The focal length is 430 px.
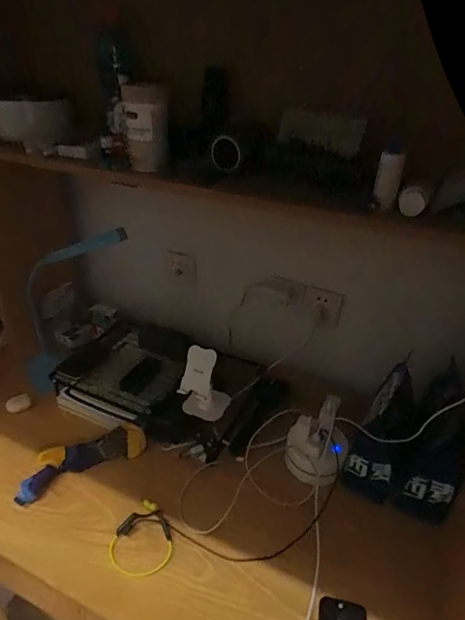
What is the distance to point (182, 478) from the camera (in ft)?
2.772

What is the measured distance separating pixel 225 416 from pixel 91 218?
1.664 feet

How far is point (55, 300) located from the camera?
42.59 inches

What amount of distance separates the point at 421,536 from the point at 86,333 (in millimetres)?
879

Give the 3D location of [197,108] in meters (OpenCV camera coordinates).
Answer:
(-0.056, -0.325, 0.696)

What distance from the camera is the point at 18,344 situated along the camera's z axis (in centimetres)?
114.7

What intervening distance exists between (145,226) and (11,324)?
493 mm

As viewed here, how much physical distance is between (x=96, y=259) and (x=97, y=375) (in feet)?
0.861

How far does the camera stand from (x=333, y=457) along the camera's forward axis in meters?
0.812

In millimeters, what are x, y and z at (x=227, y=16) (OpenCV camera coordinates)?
(-7, -359, 528)

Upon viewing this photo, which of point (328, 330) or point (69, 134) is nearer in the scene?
point (69, 134)

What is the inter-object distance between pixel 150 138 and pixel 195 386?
44.0cm

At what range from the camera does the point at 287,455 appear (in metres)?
0.816

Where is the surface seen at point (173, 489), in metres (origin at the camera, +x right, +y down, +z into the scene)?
(-0.115, 0.347, 0.835)

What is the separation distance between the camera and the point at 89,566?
2.260 feet

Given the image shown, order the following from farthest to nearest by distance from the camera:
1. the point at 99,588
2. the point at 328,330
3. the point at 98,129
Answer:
the point at 328,330 → the point at 98,129 → the point at 99,588

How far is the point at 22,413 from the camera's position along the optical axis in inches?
37.51

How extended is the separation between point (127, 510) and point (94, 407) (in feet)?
0.814

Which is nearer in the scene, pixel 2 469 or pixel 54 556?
pixel 54 556

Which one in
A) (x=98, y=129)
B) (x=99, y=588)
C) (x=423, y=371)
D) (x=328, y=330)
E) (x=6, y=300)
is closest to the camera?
(x=99, y=588)

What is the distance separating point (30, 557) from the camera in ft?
2.272

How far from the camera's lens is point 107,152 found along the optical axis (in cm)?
73.7

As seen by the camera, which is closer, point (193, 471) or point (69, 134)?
point (69, 134)
